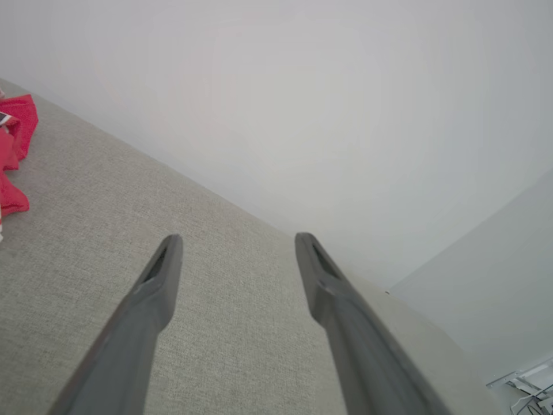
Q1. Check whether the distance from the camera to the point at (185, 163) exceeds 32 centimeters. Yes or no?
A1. yes

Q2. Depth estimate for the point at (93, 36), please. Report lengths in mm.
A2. 412 millimeters

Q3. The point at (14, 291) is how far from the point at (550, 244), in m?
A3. 1.187 meters

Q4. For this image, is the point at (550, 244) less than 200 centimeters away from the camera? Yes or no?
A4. yes

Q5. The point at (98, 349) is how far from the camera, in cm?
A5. 5.6 centimeters

